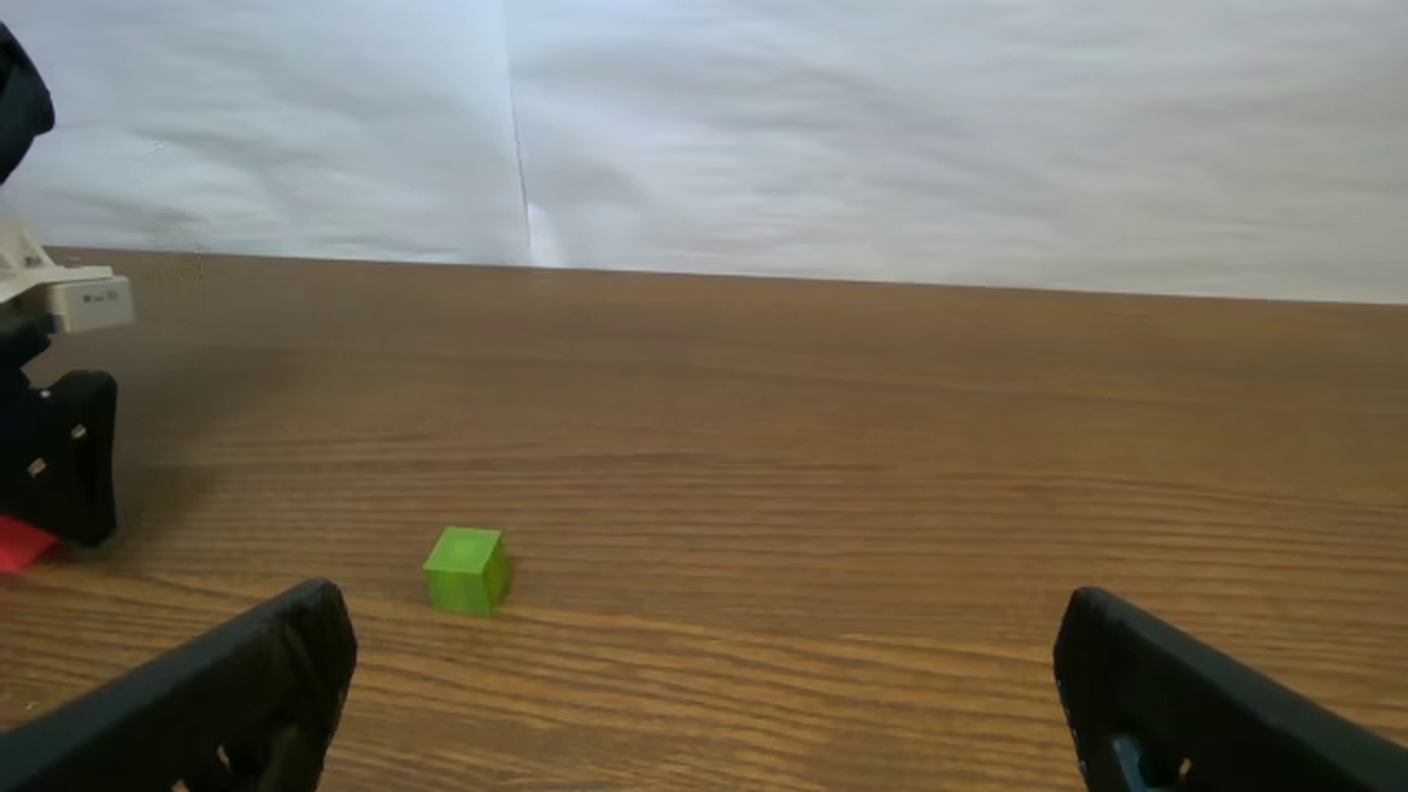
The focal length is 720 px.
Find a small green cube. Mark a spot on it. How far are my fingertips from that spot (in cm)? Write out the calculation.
Where the fingertips would meet: pixel (707, 617), depth ≈ 9.8 cm
Small green cube: pixel (467, 564), depth ≈ 30.8 cm
Ahead = object depth - fingertip depth = 30.8 - 9.8 = 21.0 cm
Right of the fingertips ≈ -10.2 cm
Down from the fingertips ≈ 4.0 cm
Total distance = √(ahead² + right² + down²) = √(21.0² + (-10.2)² + 4.0²) = 23.7 cm
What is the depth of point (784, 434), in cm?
43.4
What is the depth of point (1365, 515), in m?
0.37
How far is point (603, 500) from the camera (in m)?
0.38
